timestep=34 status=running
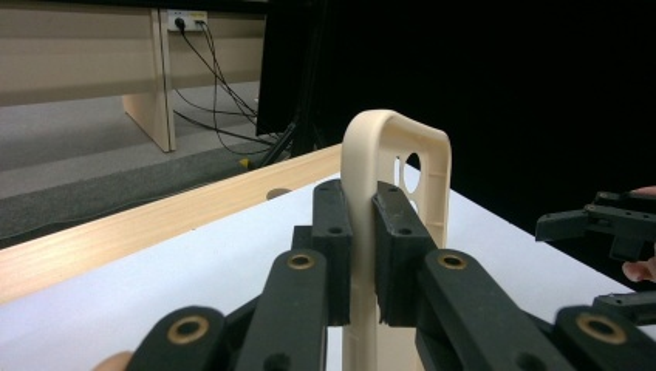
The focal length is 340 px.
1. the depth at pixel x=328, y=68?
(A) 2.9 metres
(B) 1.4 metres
B
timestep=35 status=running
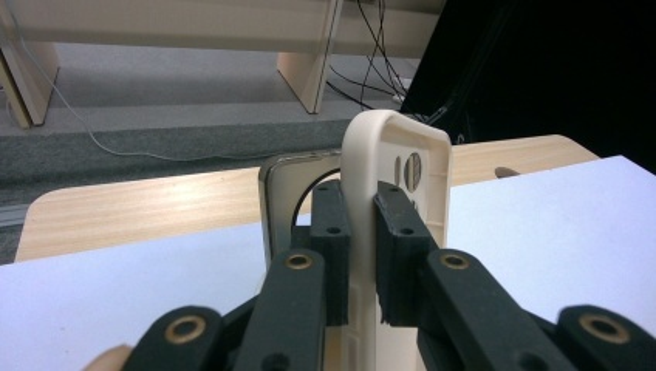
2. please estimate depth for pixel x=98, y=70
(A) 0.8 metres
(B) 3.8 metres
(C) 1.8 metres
C
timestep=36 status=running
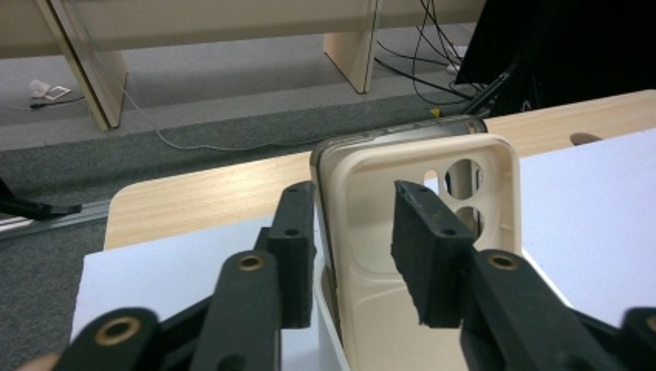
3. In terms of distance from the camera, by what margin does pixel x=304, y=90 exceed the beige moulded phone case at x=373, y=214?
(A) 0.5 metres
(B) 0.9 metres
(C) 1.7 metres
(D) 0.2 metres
C
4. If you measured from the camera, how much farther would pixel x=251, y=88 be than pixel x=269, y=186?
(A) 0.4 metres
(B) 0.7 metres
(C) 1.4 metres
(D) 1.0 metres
C
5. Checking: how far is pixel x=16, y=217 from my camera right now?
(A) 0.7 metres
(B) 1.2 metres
B
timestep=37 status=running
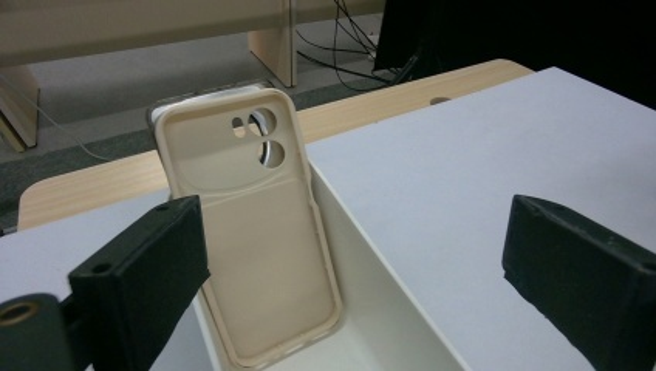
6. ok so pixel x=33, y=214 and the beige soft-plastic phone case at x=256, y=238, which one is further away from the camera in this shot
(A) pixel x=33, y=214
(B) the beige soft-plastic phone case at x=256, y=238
A
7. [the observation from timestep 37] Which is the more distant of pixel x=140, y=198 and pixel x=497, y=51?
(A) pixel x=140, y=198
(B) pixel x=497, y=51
B
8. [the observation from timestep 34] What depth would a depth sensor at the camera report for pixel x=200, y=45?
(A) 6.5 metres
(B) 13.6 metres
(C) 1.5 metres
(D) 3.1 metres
C
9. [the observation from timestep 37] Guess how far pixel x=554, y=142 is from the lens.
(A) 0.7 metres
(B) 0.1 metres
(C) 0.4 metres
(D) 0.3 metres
C
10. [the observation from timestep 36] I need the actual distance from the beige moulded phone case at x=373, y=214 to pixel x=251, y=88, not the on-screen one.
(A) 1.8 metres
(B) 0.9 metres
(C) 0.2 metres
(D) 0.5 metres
A
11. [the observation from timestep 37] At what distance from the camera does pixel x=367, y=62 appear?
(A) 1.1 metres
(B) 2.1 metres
B
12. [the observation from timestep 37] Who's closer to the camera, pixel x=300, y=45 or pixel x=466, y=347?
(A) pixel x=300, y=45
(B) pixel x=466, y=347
B
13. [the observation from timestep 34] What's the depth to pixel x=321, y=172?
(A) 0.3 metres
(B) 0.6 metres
B
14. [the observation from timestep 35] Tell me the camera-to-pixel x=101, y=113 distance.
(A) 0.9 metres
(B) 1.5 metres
B
